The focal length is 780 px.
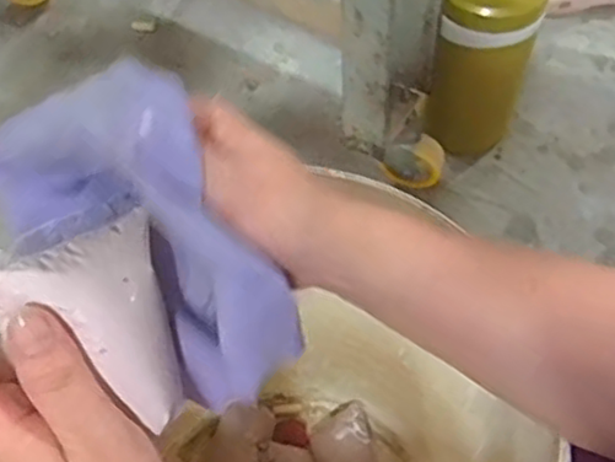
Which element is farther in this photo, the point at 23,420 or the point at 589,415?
the point at 589,415

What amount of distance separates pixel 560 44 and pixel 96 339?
89.1 centimetres

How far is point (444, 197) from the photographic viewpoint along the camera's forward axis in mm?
905

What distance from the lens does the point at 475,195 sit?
2.969 ft

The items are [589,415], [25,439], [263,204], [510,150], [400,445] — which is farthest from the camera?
[510,150]

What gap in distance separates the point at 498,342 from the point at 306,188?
0.355 ft

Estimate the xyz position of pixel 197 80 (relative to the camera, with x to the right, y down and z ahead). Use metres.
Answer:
(-0.141, -0.192, 0.996)

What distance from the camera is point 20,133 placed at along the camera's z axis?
301mm

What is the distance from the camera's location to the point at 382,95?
28.57 inches

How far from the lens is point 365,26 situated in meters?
0.67

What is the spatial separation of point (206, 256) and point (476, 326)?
126 mm

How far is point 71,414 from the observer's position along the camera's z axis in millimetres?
276

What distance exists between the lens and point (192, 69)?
100.3 cm

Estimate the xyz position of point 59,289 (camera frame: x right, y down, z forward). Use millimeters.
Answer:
(-89, 21, 285)

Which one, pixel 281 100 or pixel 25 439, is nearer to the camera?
pixel 25 439

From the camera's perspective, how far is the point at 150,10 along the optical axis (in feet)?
3.47

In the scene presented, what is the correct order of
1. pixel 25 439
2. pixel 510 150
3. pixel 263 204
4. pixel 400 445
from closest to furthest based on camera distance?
pixel 25 439 → pixel 263 204 → pixel 400 445 → pixel 510 150

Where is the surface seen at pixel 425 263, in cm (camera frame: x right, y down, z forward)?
(5.1, 1.4, 33.9)

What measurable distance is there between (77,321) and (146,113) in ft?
0.27

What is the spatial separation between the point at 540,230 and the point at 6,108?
67.0 centimetres

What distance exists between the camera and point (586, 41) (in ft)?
3.36

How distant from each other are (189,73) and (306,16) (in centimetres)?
27.8

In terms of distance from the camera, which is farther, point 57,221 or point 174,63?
point 174,63
